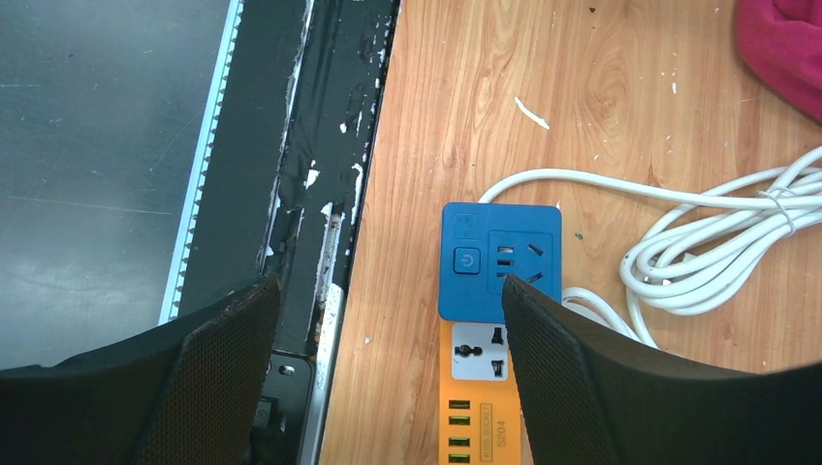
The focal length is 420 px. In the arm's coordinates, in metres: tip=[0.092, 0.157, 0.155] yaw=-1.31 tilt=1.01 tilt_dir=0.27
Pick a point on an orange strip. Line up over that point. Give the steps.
Orange strip: pixel (475, 392)
Spot straight below the gripper: (401, 286)
Error right in the picture ≈ 0.046 m
Error up in the picture ≈ -0.064 m
Picture right, in the arm's axes = (cos(yaw), sin(yaw)) = (cos(-1.31), sin(-1.31)) = (0.258, -0.966)
Picture up, in the arm's axes = (-sin(yaw), cos(yaw)) = (0.966, 0.258)
Move = error right × picture right + error up × picture up = 0.046 × (0.258, -0.966) + (-0.064) × (0.966, 0.258) = (-0.050, -0.061) m
Goal = tip + move = (0.092, 0.157) + (-0.050, -0.061) = (0.042, 0.096) m
Length of the move = √((-0.050)² + (-0.061)²) = 0.079 m
Already lined up (within 0.02 m)? 0.079 ≥ 0.02, so no
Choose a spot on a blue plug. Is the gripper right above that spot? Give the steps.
Blue plug: pixel (490, 247)
Spot straight below the gripper: (401, 286)
Error right in the picture ≈ 0.045 m
Error up in the picture ≈ 0.019 m
Picture right, in the arm's axes = (cos(yaw), sin(yaw)) = (cos(-1.31), sin(-1.31)) = (0.258, -0.966)
Picture up, in the arm's axes = (-sin(yaw), cos(yaw)) = (0.966, 0.258)
Move = error right × picture right + error up × picture up = 0.045 × (0.258, -0.966) + 0.019 × (0.966, 0.258) = (0.030, -0.039) m
Goal = tip + move = (0.092, 0.157) + (0.030, -0.039) = (0.122, 0.118) m
Length of the move = √(0.030² + (-0.039)²) = 0.049 m
Lined up (within 0.02 m)? 0.049 ≥ 0.02, so no
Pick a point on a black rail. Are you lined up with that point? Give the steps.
Black rail: pixel (330, 145)
Spot straight below the gripper: (401, 286)
Error right in the picture ≈ -0.054 m
Error up in the picture ≈ 0.103 m
Picture right, in the arm's axes = (cos(yaw), sin(yaw)) = (cos(-1.31), sin(-1.31)) = (0.258, -0.966)
Picture up, in the arm's axes = (-sin(yaw), cos(yaw)) = (0.966, 0.258)
Move = error right × picture right + error up × picture up = -0.054 × (0.258, -0.966) + 0.103 × (0.966, 0.258) = (0.086, 0.079) m
Goal = tip + move = (0.092, 0.157) + (0.086, 0.079) = (0.178, 0.236) m
Length of the move = √(0.086² + 0.079²) = 0.117 m
Lined up (within 0.02 m)? 0.117 ≥ 0.02, so no
